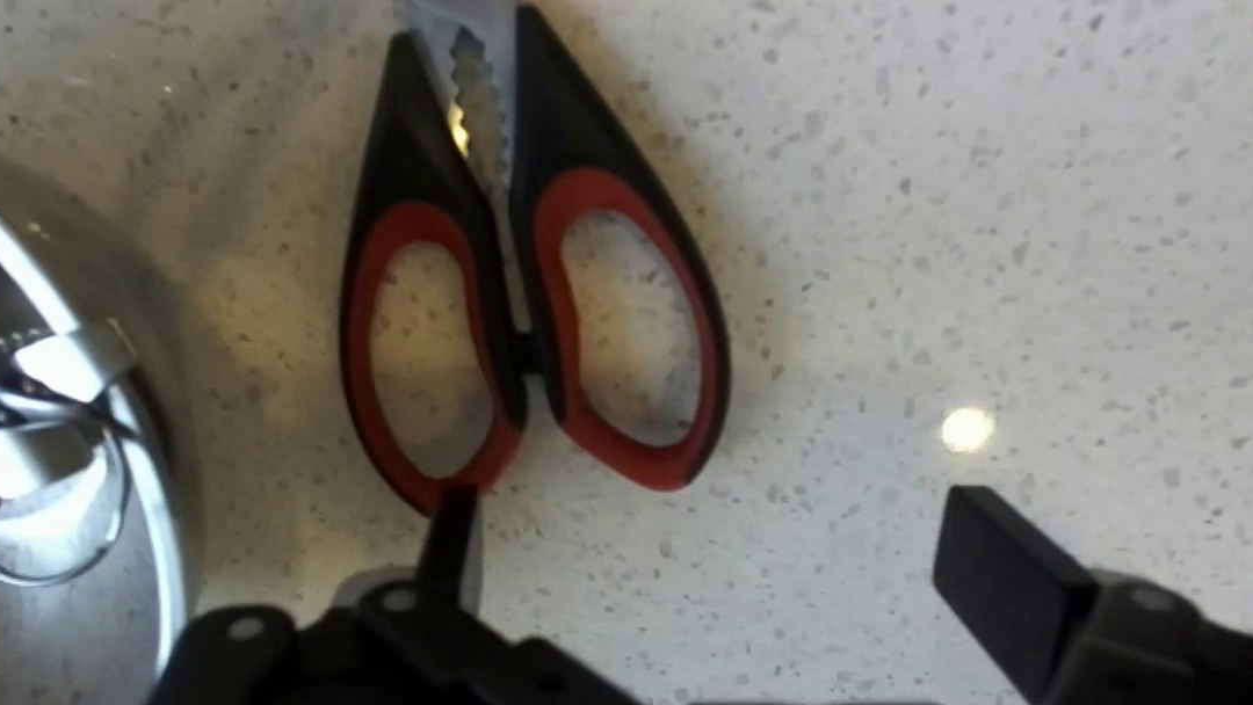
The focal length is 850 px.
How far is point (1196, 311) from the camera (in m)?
0.194
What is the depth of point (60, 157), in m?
0.200
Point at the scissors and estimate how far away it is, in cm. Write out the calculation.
Location: (580, 169)
Edges: (344, 266), (688, 230)
Apparent size = sqrt((688 - 344)^2 + (266 - 230)^2) = 346 px
True size ≈ 7.8 cm
Depth = focal length * true size / apparent size = 850 * 7.8 / 346 = 19.2 cm
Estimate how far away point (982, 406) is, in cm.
20.6
